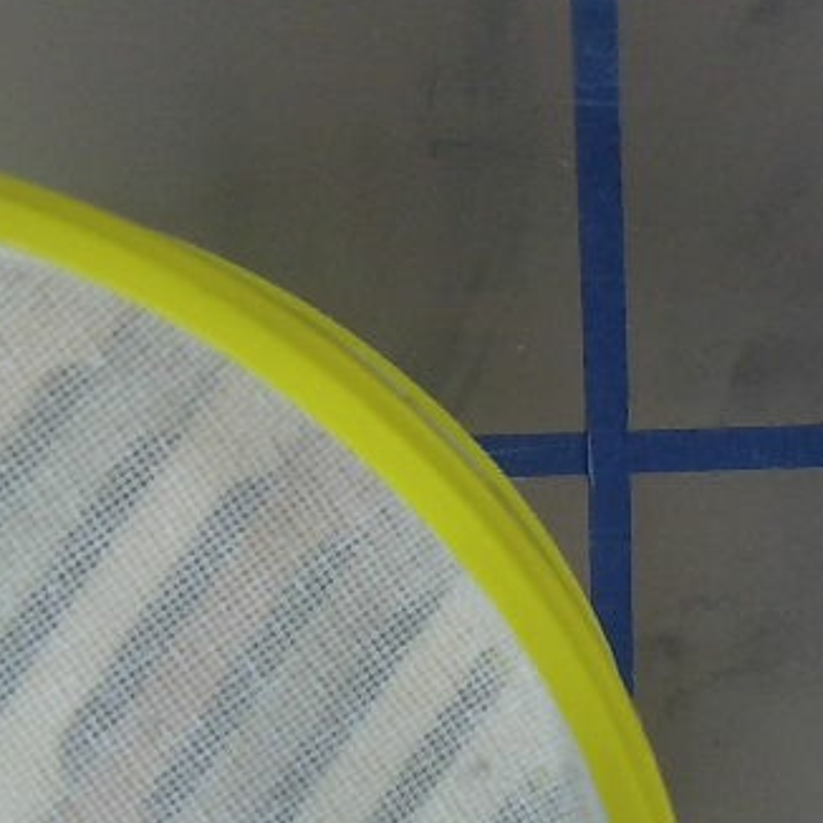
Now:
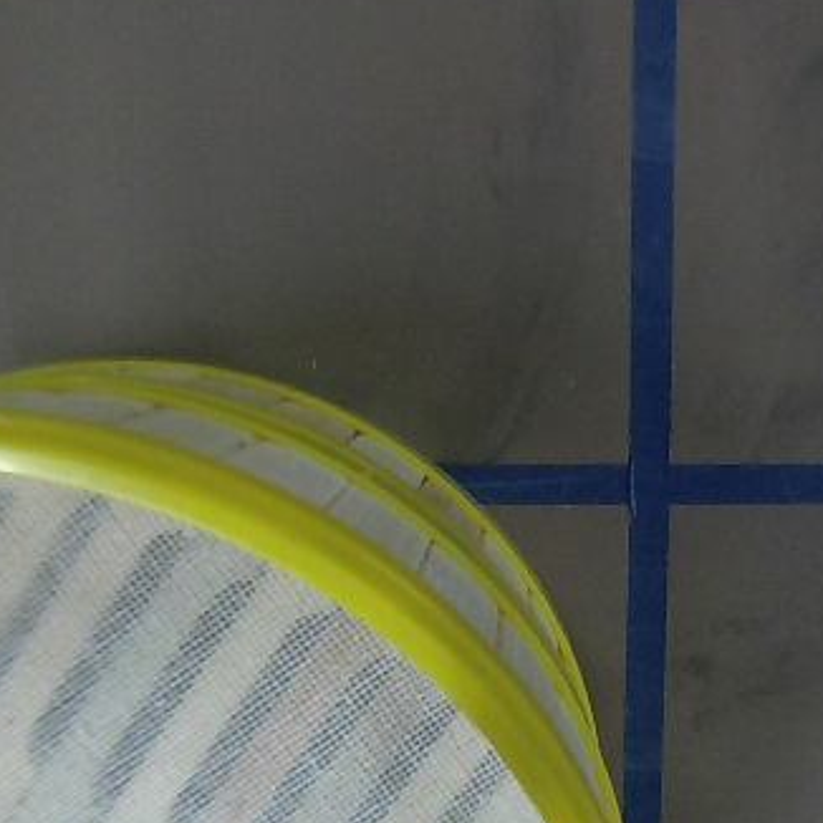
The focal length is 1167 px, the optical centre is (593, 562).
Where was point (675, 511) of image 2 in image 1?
[636, 480]
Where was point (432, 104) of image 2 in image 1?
[364, 57]
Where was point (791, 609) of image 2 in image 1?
[764, 582]
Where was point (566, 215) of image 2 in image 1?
[509, 170]
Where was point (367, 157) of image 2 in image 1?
[296, 115]
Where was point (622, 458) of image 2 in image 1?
[578, 425]
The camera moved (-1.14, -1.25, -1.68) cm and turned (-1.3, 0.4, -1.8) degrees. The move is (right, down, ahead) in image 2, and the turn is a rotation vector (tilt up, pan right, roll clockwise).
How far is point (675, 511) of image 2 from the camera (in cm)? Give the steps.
In image 1: (636, 480)
Lens distortion: small
With the camera's turn undone = (636, 480) rotated by (1.3, -0.4, 1.8) degrees = (631, 455)
Shift in y = 455 - 511 = -56 px
Pixels from centre = 455 - 562 = -107 px
Depth = (focal length * move down - pixels from centre * move ahead) / shift = (1167 * (-1.25) - (-107) * (-1.68)) / (-56) = (-1458.75 - 179.76) / (-56) = -1638.51 / (-56) = 29.3 cm
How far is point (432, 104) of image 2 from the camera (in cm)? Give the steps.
In image 1: (364, 57)
Lens distortion: small
With the camera's turn undone = (364, 57) rotated by (1.3, -0.4, 1.8) degrees = (370, 17)
Shift in y = 17 - 104 = -87 px
Pixels from centre = 17 - 562 = -545 px
Depth = (focal length * move down - pixels from centre * move ahead) / shift = (1167 * (-1.25) - (-545) * (-1.68)) / (-87) = (-1458.75 - 915.6) / (-87) = -2374.35 / (-87) = 27.3 cm
